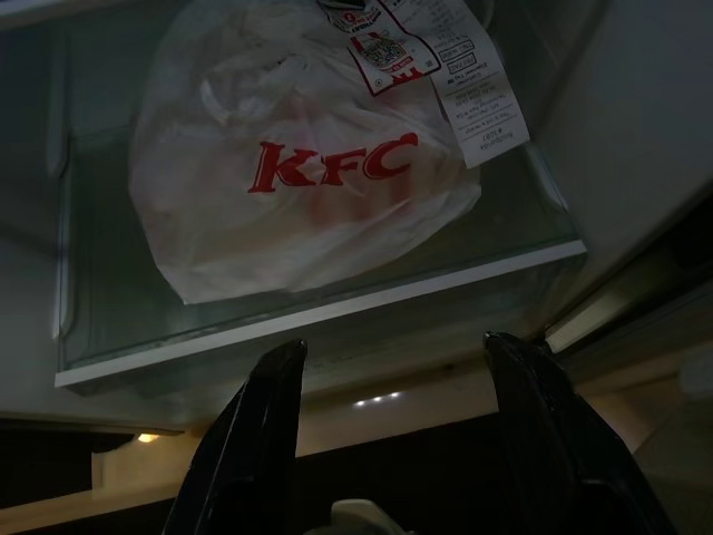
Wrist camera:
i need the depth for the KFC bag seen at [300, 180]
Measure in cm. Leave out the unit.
27.7
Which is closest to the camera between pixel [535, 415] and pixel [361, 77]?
pixel [535, 415]
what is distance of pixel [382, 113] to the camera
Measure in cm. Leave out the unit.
28.0
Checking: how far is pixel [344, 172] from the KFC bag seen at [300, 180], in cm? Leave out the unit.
2.8
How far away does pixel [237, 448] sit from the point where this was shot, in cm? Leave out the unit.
7.2
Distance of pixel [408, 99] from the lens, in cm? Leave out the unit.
28.4
